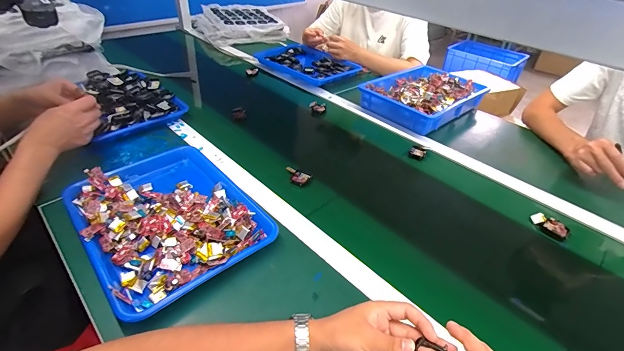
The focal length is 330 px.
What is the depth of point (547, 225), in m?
0.617
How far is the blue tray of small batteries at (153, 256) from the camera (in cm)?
58.1
